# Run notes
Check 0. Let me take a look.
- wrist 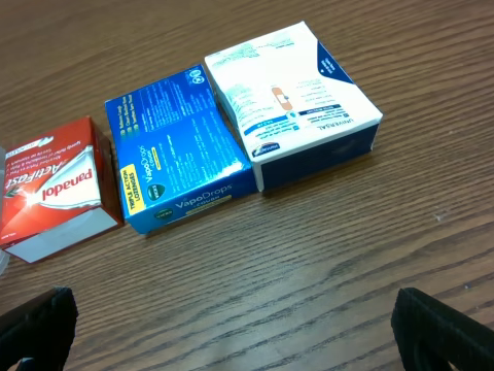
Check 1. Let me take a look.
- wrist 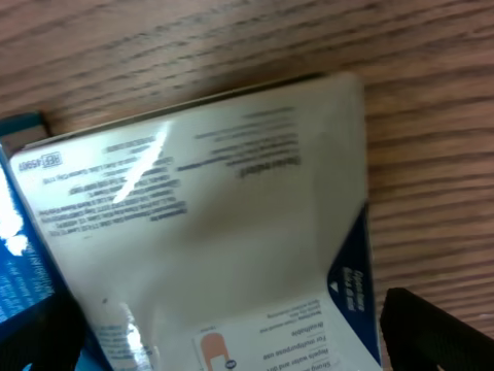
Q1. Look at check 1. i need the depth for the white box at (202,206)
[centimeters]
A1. 7.7 centimeters

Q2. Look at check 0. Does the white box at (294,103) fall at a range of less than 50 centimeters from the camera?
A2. yes

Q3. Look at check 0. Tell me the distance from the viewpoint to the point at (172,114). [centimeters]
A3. 23.2 centimeters

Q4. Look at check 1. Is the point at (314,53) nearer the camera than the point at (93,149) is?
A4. no

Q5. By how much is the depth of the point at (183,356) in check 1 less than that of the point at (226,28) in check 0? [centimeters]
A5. 23.7 centimeters

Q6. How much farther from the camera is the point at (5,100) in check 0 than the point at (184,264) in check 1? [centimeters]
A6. 24.6 centimeters

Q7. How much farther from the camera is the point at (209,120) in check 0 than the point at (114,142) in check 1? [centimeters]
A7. 15.1 centimeters

